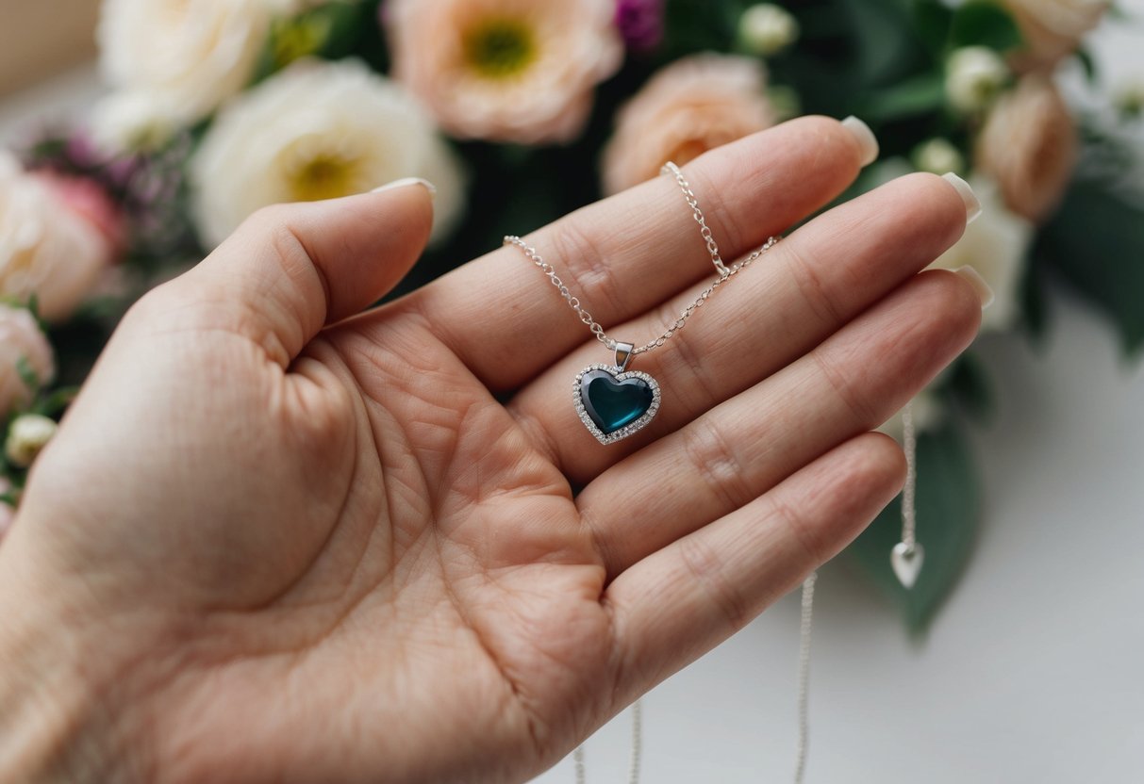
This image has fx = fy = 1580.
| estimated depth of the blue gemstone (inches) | 9 |
